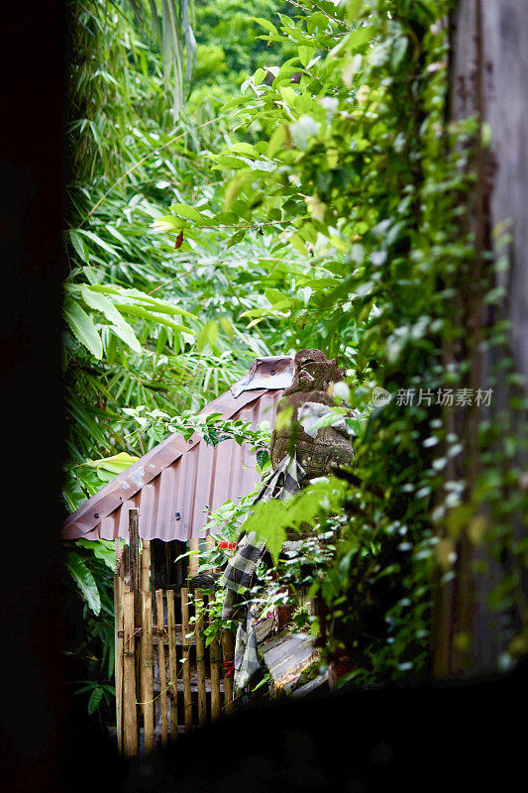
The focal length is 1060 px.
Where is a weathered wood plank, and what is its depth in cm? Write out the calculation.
Location: (118, 647)
Edge pixels: (118, 538), (120, 752)
Span in pixels = sqrt((120 - 118)**2 + (752 - 538)**2) = 214 px
Physical span ~ 97.5 cm
Depth = focal length * physical span / span in pixels = 1060 * 97.5 / 214 = 482.9 cm
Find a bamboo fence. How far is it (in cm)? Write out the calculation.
Location: (163, 656)
Edge pixels: (136, 509), (175, 739)
Span in pixels = sqrt((175 - 136)**2 + (739 - 509)**2) = 233 px
Physical span ~ 106.3 cm
Depth = focal length * physical span / span in pixels = 1060 * 106.3 / 233 = 483.6 cm
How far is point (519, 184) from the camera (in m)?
2.32
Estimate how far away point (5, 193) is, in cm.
244.4
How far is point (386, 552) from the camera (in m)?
2.71
